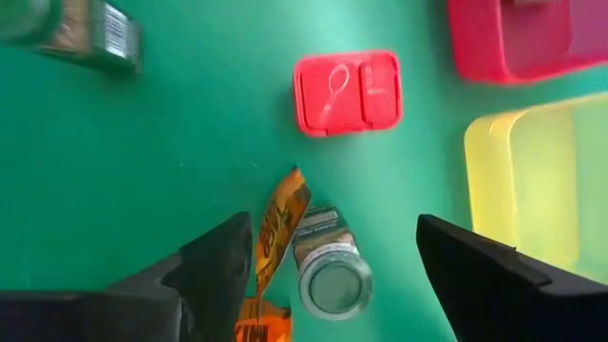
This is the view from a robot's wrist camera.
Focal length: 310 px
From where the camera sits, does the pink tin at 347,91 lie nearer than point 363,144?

Yes.

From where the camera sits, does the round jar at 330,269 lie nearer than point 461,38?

Yes.

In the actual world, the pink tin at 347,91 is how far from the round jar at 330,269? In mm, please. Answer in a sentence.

Measured in 3D, the distance from the pink tin at 347,91 to the round jar at 330,269 is 106 millimeters.

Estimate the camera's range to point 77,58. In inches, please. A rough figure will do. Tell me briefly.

In camera coordinates, point 77,58 has a depth of 8 inches.

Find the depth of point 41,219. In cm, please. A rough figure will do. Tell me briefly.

The camera is separated from point 41,219 by 27 centimeters.

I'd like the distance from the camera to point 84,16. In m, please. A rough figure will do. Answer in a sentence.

The estimated depth of point 84,16 from the camera is 0.19 meters.

